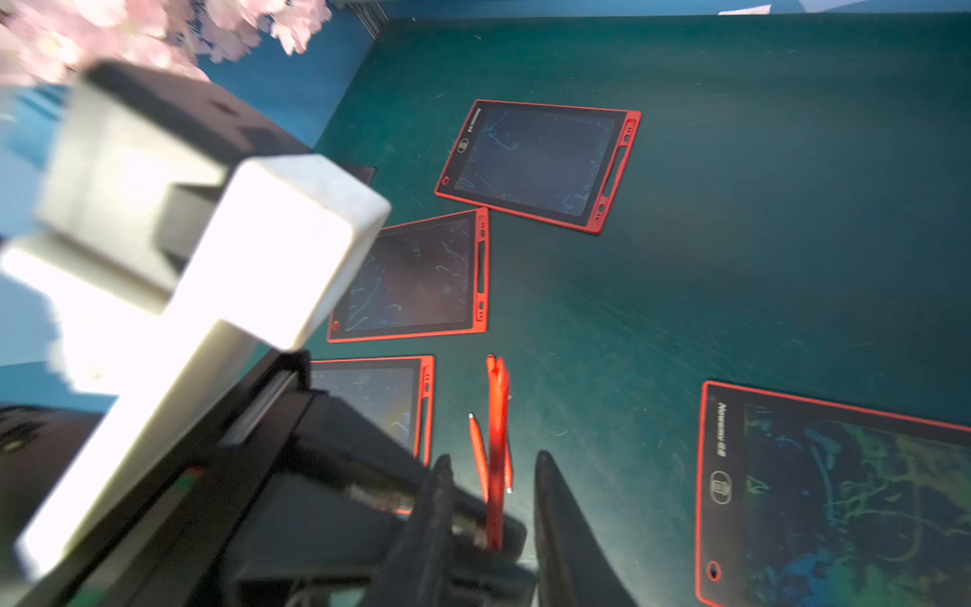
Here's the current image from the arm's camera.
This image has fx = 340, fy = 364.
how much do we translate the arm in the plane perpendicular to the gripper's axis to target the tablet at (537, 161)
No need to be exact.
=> 0.06 metres right, then 0.03 metres up
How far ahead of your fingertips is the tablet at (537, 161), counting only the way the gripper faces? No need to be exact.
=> 0.37 metres
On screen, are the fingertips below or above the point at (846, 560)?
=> above
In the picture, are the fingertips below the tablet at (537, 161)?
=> yes
